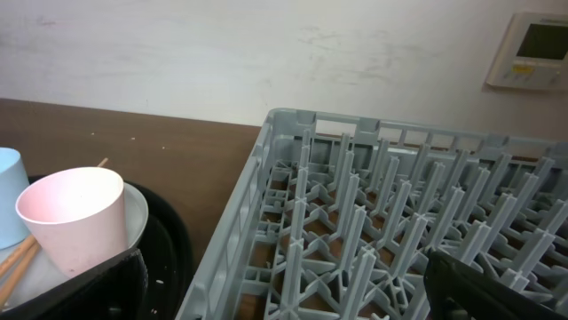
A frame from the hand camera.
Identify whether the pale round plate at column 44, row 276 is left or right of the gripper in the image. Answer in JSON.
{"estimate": "left"}
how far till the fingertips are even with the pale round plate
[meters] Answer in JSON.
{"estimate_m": 0.122}
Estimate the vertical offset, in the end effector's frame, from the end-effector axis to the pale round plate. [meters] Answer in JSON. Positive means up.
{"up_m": -0.138}
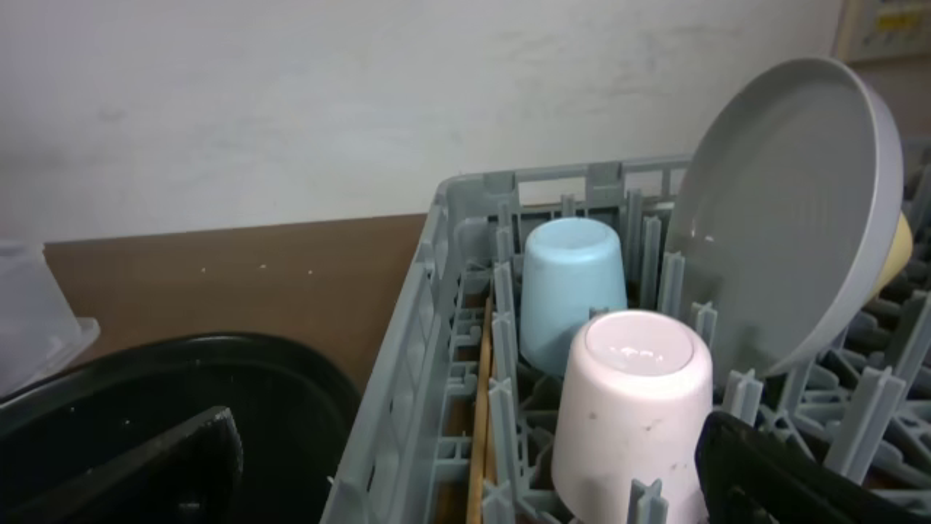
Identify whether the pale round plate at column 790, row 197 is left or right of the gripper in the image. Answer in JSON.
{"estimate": "right"}
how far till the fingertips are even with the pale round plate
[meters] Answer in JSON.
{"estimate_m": 0.174}
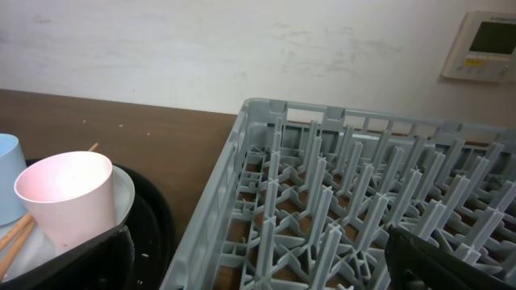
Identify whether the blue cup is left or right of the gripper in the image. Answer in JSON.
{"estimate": "left"}
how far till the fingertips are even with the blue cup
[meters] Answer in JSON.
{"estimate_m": 0.169}
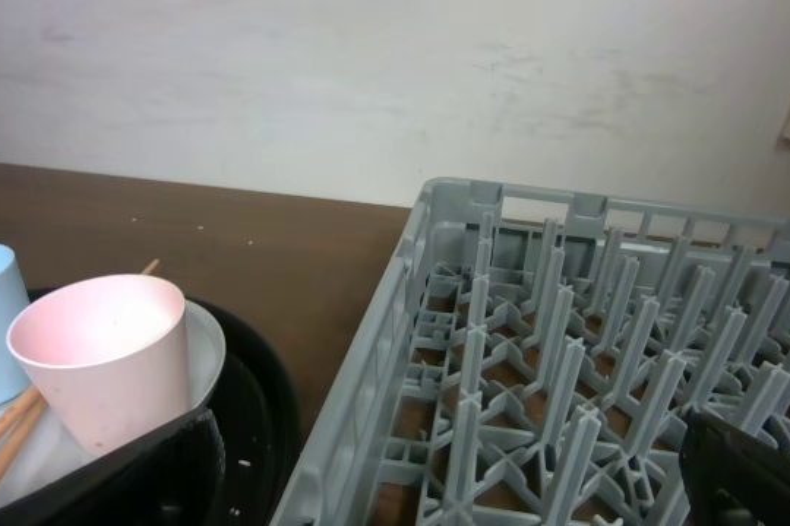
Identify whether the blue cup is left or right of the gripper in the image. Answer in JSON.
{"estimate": "left"}
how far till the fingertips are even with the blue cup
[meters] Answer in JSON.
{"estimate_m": 0.169}
